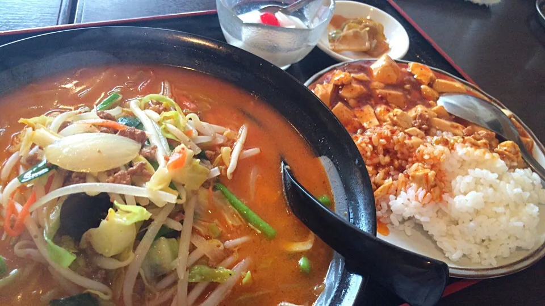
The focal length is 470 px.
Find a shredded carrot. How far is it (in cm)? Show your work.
Location: (104, 123)
Edges: (77, 121), (127, 126)
Size in the image = √((127 − 77)² + (126 − 121)²) = 50 px
True size ≈ 2.3 cm
Distance = focal length × true size ÷ size in the image = 470 × 2.3 ÷ 50 = 21.6 cm
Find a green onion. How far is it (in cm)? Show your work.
Location: (247, 213)
Edges: (216, 184), (273, 237)
Size in the image = √((273 − 216)² + (237 − 184)²) = 78 px
True size ≈ 3.6 cm
Distance = focal length × true size ÷ size in the image = 470 × 3.6 ÷ 78 = 21.7 cm
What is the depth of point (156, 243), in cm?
19.1
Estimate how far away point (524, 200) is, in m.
0.28
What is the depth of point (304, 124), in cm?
24.3
